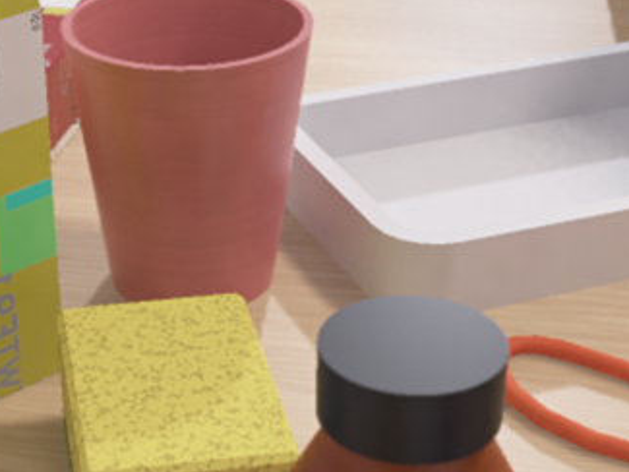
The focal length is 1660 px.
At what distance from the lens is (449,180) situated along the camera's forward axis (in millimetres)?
654

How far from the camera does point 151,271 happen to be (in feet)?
1.83

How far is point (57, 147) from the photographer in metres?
0.68

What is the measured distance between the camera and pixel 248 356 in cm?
46.8

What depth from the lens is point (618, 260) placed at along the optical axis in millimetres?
587
